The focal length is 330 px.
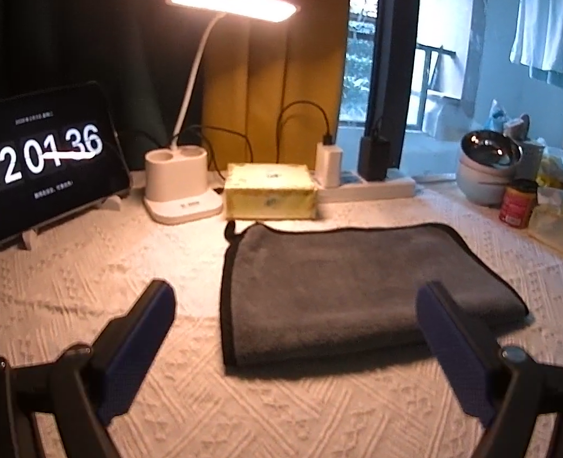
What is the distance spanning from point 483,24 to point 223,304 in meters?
2.52

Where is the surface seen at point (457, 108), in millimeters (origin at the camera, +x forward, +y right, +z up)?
(2040, 1279, 851)

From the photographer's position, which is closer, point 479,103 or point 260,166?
point 260,166

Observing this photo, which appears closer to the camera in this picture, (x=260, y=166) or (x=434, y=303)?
(x=434, y=303)

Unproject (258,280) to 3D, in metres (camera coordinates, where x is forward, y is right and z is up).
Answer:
(0.317, -0.022, -0.049)

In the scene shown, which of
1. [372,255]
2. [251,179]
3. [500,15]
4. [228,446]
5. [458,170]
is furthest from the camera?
[500,15]

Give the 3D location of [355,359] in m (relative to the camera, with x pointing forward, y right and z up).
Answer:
(0.248, 0.059, -0.106)

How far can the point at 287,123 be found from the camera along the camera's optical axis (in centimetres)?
52.5

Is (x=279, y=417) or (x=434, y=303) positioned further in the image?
(x=279, y=417)

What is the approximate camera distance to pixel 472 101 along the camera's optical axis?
2012 millimetres

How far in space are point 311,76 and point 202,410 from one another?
46.9cm

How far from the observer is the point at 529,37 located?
1.27m

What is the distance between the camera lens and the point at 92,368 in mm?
68

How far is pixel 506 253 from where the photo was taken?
38.0cm

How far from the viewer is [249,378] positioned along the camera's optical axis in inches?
8.97

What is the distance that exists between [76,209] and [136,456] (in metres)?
0.34

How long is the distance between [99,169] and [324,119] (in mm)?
360

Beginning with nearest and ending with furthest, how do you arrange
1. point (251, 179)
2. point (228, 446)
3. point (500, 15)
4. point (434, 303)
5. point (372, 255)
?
1. point (434, 303)
2. point (228, 446)
3. point (372, 255)
4. point (251, 179)
5. point (500, 15)

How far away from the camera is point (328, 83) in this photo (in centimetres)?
48.1

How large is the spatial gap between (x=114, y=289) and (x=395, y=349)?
0.868 feet

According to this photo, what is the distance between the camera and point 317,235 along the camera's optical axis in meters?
0.40

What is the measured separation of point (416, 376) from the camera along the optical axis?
23.0cm

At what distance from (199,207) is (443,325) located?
390 millimetres
